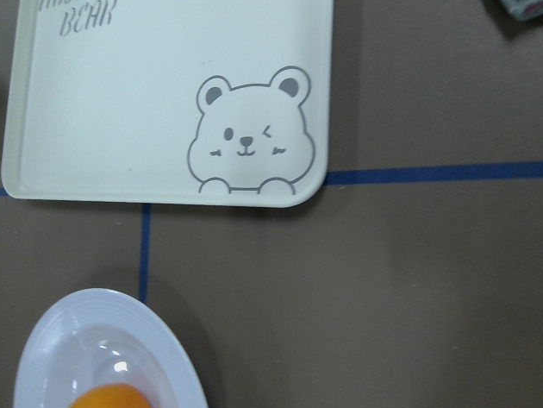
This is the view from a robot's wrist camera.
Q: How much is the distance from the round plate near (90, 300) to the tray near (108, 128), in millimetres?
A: about 167 millimetres
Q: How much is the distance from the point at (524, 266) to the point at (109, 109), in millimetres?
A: about 372 millimetres
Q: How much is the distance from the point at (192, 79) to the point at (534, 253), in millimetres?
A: about 289 millimetres
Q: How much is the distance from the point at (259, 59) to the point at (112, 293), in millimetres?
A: about 225 millimetres
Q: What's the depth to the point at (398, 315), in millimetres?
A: about 261 millimetres
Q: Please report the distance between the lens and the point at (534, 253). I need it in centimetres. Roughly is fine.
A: about 23 centimetres
